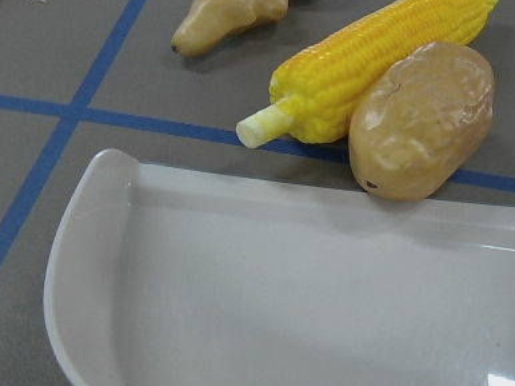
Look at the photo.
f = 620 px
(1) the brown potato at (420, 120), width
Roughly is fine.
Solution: 0.06 m
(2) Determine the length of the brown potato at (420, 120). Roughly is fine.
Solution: 0.09 m
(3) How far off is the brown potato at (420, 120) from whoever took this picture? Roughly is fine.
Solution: 0.28 m
